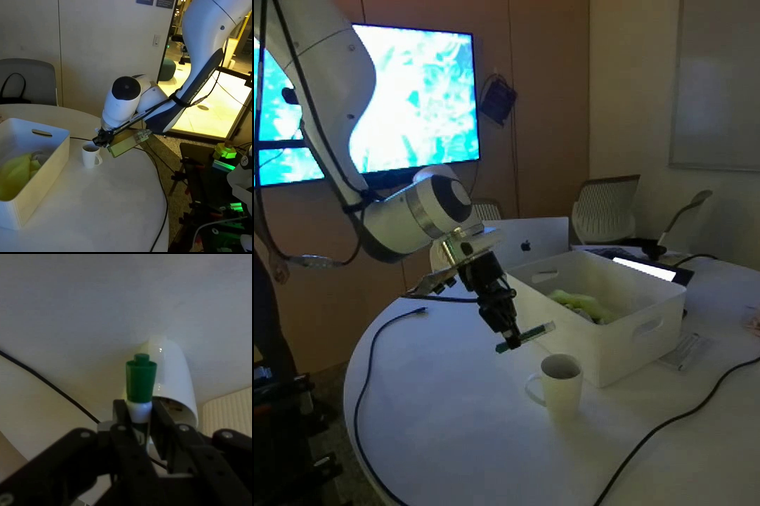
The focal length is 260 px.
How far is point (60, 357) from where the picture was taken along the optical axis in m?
0.37

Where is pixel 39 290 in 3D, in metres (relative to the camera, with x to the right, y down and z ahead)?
(-0.105, -0.109, 0.301)

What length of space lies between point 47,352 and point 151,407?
25.2 cm

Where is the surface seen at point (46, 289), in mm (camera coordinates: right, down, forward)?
(-96, -108, 299)

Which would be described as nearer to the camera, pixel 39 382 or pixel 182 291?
pixel 182 291

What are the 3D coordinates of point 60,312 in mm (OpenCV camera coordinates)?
(-84, -86, 320)

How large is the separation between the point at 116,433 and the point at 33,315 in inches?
10.25

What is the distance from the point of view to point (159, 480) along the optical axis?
8.9cm

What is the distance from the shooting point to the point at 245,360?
0.34 m

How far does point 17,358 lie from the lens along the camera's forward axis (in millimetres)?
385

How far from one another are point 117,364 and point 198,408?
0.475ft

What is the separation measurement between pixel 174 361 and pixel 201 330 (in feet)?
0.17

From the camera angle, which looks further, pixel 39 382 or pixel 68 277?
pixel 39 382

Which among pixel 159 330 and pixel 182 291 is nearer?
pixel 182 291

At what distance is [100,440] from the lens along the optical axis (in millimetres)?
125

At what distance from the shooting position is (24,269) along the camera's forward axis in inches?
11.20

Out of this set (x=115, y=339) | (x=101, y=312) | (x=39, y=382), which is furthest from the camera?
(x=39, y=382)

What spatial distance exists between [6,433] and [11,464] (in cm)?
120.4

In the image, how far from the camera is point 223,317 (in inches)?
11.81

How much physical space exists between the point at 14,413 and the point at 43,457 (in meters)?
0.44

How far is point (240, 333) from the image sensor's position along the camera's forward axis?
1.024 feet

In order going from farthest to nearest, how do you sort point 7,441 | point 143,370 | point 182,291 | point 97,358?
1. point 7,441
2. point 97,358
3. point 182,291
4. point 143,370

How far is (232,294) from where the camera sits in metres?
0.28
